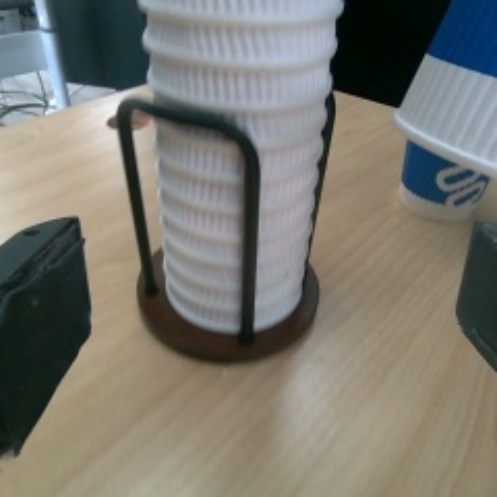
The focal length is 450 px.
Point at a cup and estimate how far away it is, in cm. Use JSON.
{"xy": [442, 189], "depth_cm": 33.1}
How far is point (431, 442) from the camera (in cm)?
20.4
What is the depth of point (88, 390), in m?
0.219
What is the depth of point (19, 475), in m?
0.185
